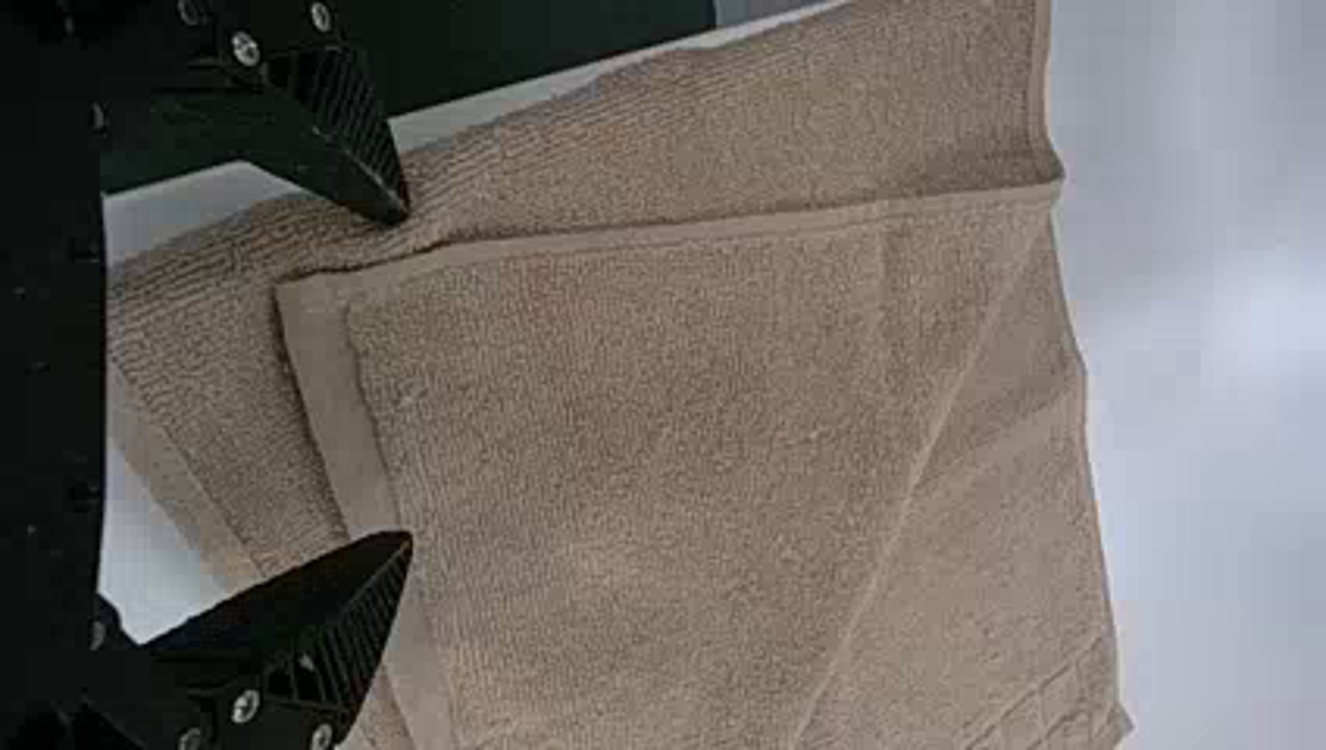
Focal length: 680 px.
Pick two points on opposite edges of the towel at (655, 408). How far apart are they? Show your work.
Physical span ≈ 37.2 cm
Endpoints: (136, 465), (1081, 363)
Span in pixels = √((1081 - 136)² + (465 - 363)²) = 950 px
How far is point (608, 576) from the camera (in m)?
0.24
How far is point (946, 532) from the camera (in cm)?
30.8
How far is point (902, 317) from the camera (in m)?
0.28
